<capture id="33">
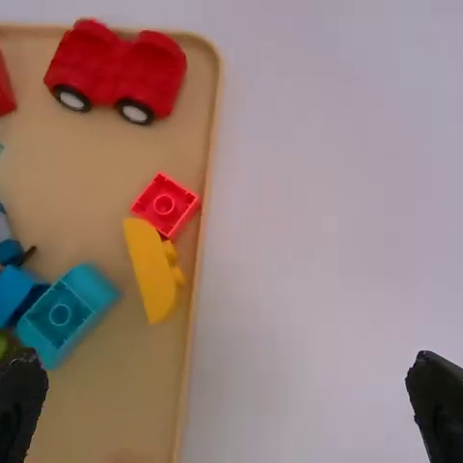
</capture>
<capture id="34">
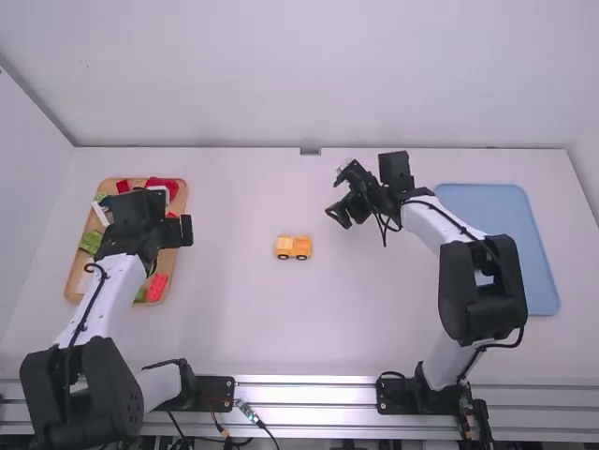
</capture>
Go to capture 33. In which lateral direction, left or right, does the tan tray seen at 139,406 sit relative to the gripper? left
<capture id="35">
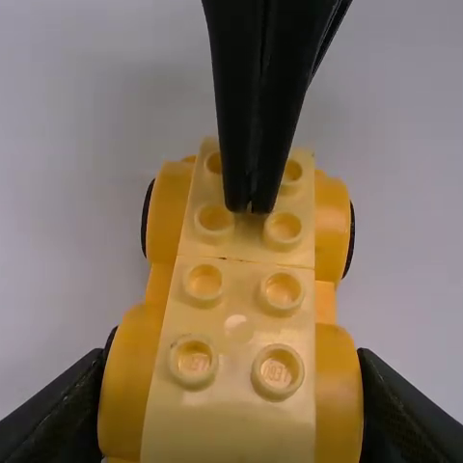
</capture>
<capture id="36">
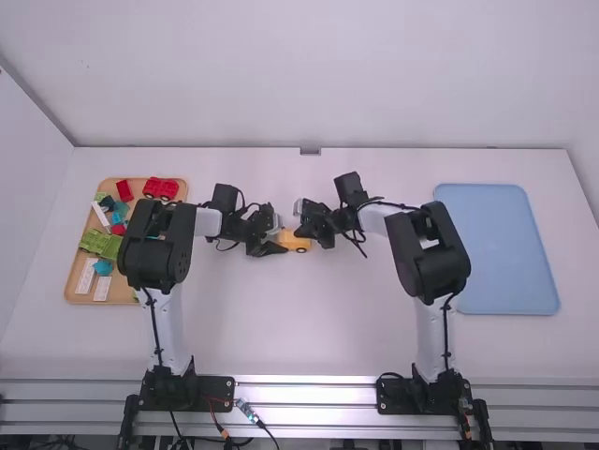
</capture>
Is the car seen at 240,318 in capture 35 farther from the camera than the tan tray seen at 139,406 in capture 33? no
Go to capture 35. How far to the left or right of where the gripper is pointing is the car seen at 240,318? right 0.3 cm
